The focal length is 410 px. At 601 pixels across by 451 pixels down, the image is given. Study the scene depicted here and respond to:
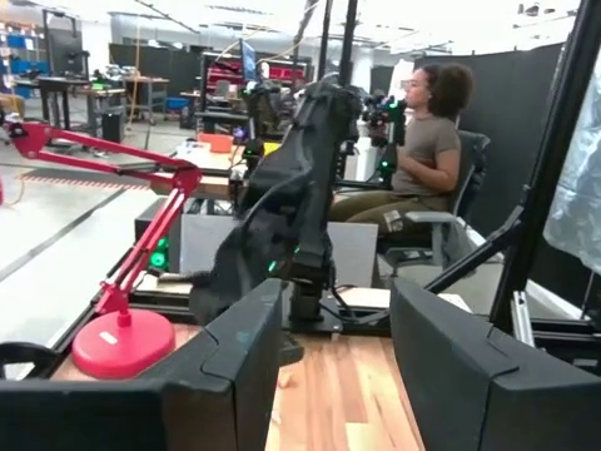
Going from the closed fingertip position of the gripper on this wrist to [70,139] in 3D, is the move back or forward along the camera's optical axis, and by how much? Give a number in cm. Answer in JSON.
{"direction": "forward", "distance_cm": 37.8}

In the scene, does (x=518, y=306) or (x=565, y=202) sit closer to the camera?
(x=518, y=306)

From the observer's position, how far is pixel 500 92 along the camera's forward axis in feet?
11.259

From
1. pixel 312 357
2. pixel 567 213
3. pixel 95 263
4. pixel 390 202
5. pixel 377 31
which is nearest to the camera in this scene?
pixel 312 357

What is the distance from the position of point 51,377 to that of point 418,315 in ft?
2.068

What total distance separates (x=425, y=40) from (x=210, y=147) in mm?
3550

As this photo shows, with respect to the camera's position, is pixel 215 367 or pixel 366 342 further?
pixel 366 342

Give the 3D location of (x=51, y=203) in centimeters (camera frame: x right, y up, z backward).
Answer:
(-224.1, 19.7, -363.9)

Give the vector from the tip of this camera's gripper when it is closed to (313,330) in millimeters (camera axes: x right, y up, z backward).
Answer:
(13, -163, -601)

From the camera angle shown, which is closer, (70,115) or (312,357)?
(312,357)

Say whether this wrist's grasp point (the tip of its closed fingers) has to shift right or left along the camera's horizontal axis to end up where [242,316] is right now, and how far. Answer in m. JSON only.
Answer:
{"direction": "left", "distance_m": 0.022}

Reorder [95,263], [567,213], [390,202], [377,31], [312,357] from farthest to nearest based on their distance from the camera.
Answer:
[377,31] → [95,263] → [567,213] → [390,202] → [312,357]

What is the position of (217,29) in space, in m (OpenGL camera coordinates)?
(-1.033, 2.430, -5.030)

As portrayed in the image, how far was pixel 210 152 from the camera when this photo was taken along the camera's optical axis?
7.159 ft

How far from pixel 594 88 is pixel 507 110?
95.5 centimetres

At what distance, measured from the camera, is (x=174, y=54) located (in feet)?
16.817

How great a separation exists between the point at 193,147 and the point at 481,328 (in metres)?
2.327

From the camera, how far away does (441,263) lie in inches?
72.19

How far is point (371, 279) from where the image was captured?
1.799 m

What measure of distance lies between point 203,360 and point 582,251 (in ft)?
9.090

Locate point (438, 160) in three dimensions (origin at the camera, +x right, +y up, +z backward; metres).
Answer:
(0.623, 0.290, -1.827)

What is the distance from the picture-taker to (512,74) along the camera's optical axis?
10.784 ft

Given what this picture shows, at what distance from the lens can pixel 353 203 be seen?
6.156 feet

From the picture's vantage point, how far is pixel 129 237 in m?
3.099

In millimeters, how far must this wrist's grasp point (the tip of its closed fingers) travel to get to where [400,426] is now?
514

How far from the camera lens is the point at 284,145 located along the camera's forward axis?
0.512 metres

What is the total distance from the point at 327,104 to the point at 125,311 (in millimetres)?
439
